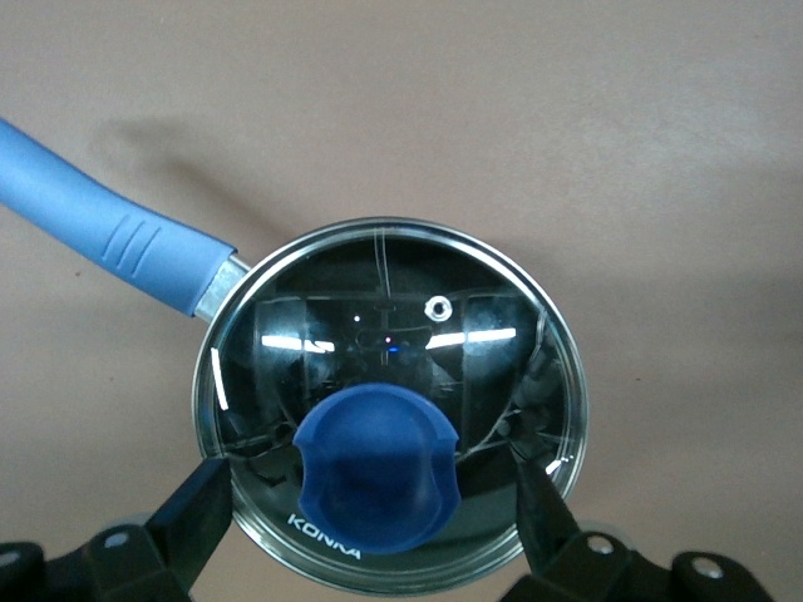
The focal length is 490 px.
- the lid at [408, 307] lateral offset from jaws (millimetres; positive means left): -11
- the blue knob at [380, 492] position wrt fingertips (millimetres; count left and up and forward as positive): [-1, -5, +9]
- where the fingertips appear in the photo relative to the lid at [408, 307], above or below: below
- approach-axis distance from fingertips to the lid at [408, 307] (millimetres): 39
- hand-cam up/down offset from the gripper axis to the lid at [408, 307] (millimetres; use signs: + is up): +58
